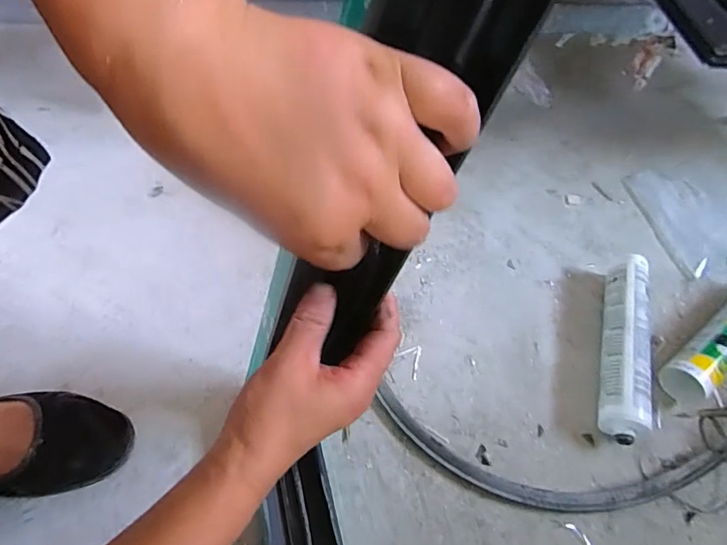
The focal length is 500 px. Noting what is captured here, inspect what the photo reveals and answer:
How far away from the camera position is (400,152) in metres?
0.183

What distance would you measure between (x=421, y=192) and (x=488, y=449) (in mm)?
404

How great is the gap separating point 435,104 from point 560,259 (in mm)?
548

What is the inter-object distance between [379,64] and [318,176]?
1.76 inches

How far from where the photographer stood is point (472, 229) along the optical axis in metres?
0.690

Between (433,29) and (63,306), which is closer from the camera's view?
(433,29)

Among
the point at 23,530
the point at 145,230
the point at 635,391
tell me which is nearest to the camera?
the point at 23,530

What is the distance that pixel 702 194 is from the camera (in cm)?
73.8

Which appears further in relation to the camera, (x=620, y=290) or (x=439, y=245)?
(x=439, y=245)

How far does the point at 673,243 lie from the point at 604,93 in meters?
0.349

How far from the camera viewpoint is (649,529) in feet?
1.596

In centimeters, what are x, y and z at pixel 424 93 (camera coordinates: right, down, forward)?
(2.1, -6.3, 17.7)

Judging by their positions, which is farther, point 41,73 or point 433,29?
point 41,73

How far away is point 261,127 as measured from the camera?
0.164m

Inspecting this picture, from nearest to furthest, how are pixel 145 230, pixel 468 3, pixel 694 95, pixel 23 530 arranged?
pixel 468 3
pixel 23 530
pixel 145 230
pixel 694 95

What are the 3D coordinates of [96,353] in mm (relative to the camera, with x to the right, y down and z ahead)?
(-288, 88, 544)

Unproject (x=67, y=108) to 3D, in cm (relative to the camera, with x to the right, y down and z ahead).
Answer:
(-45.2, -25.1, 76.8)

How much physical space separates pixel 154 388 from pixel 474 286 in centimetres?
38.8

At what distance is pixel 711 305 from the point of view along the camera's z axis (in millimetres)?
644

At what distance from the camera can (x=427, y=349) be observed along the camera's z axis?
0.579m

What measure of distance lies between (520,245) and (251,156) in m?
0.569

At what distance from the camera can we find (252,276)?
0.623m

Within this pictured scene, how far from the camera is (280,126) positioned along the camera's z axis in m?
0.165
